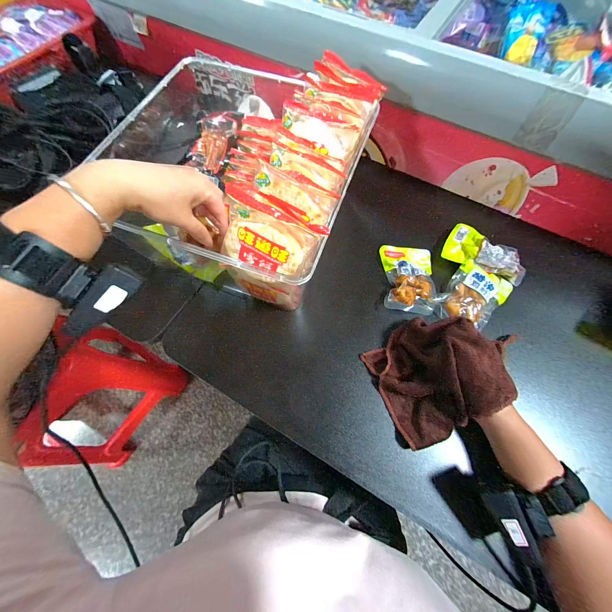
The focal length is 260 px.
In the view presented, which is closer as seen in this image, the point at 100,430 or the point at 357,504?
the point at 357,504

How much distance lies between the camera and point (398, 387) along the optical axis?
338 mm

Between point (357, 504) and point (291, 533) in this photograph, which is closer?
point (291, 533)

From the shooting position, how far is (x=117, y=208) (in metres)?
0.223

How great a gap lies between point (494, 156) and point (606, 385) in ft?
1.209

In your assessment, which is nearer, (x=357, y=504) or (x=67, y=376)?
(x=357, y=504)

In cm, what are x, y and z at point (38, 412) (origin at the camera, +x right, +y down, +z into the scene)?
(-61.9, 24.7, 60.6)

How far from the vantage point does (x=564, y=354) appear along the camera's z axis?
1.230 feet

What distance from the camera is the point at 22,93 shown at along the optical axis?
52.4cm

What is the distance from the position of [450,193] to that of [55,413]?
104.5 cm

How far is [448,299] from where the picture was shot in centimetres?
39.2

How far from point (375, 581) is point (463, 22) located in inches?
36.77

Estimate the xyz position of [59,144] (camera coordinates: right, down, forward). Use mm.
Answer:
(-451, -297, 480)

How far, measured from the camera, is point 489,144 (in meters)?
0.406

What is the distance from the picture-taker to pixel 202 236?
1.013 ft

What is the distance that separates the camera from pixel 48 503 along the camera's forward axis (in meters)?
0.949

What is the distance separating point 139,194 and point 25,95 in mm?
604

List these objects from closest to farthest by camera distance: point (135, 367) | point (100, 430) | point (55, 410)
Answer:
point (55, 410), point (135, 367), point (100, 430)

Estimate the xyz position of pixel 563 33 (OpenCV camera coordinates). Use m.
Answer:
(0.583, -0.616, 0.592)

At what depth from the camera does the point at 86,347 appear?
2.270 ft

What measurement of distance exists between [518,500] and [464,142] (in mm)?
493

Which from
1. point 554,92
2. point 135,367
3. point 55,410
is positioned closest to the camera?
point 554,92

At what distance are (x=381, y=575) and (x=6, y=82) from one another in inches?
38.41
